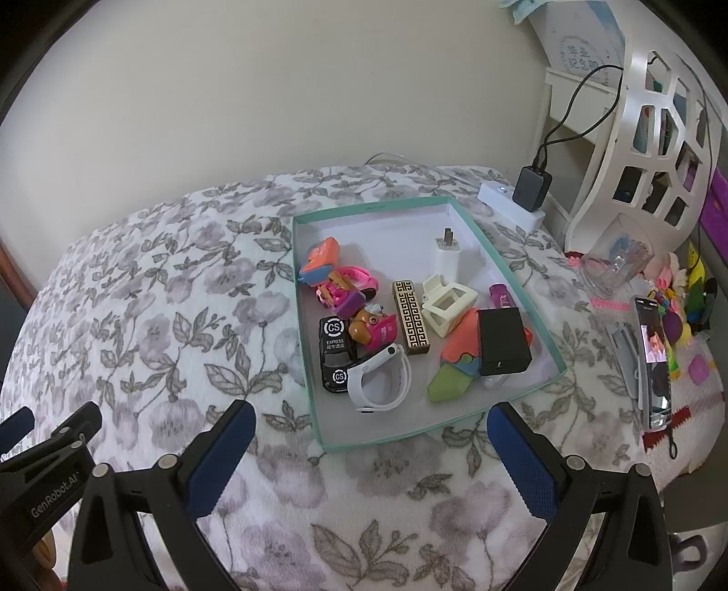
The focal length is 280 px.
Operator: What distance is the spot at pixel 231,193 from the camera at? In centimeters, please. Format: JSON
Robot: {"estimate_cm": 47.3}
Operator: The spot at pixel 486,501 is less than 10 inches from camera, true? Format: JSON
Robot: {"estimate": true}
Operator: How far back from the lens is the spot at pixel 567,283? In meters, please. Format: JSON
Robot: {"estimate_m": 0.320}
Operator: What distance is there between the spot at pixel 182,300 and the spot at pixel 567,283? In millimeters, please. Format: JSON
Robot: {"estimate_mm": 528}
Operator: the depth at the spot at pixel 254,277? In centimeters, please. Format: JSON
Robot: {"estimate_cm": 33.1}
